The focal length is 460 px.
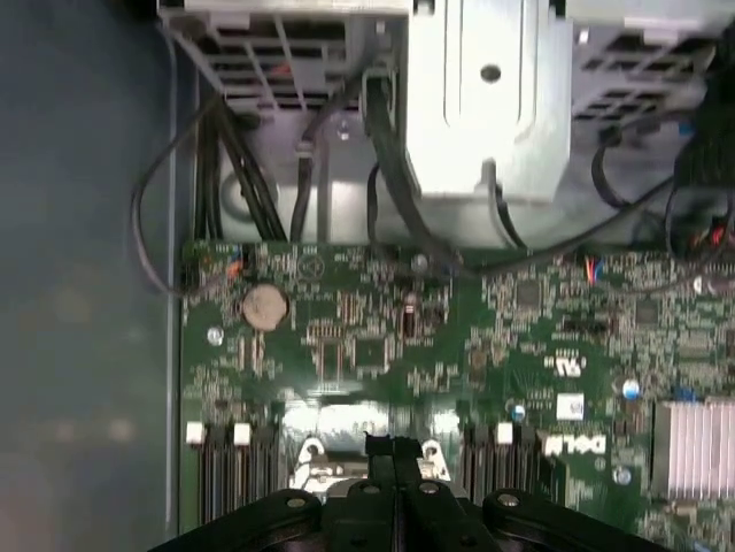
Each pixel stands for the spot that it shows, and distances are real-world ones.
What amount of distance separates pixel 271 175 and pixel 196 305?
2.89 inches

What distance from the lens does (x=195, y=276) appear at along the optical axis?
210 mm

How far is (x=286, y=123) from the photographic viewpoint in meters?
0.228

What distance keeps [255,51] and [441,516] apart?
6.11 inches

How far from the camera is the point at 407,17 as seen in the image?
0.439 feet

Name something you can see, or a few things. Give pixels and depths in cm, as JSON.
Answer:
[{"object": "drive cage", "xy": [488, 93], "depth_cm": 13.2}, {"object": "green motherboard", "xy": [368, 334], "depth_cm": 21.5}]

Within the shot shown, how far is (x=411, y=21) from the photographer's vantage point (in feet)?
0.433

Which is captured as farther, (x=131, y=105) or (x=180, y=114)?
(x=180, y=114)

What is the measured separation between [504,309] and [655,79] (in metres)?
0.110

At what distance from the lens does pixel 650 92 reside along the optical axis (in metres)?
0.184

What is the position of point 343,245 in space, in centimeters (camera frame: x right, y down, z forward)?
(-1.0, -1.7, 21.4)

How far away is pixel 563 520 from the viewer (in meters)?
0.099

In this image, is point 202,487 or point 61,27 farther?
point 202,487

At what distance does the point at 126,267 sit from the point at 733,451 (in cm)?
27.8

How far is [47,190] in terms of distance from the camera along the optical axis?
4.84 inches

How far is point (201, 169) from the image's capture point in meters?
0.225

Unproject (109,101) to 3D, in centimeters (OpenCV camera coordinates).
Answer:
(-8.6, -6.1, 15.2)
